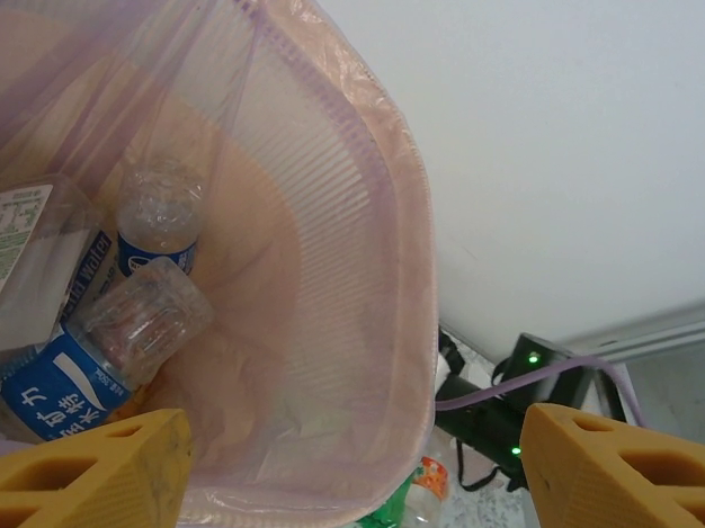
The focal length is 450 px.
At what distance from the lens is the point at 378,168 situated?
28.2 cm

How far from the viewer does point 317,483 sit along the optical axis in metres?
0.173

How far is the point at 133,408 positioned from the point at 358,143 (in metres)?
0.254

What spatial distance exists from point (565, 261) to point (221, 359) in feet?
2.045

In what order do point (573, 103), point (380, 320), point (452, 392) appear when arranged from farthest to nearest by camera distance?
point (573, 103), point (452, 392), point (380, 320)

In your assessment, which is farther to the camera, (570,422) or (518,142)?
(518,142)

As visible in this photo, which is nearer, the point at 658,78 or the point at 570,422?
the point at 570,422

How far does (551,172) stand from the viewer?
59.5 cm

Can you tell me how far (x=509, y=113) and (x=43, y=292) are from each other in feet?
1.637

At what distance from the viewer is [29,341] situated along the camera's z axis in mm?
248

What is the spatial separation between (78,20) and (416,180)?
0.685 feet

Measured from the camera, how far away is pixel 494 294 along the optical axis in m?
0.829

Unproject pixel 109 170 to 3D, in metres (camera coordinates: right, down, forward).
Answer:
(-0.180, -0.069, 0.324)

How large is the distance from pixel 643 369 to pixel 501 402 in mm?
647

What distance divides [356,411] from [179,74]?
0.230 meters

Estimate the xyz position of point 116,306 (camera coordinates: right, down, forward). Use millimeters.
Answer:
(-158, 29, 292)

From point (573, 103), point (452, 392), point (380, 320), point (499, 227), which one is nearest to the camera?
point (380, 320)

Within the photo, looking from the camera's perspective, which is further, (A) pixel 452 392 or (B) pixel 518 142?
(B) pixel 518 142

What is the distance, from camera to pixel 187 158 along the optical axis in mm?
320

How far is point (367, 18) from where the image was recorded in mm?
452

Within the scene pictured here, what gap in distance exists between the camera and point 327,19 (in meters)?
0.249

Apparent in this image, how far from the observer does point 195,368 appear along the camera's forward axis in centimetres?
33.3

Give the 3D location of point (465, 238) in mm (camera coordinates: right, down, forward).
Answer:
(180, -41, 709)
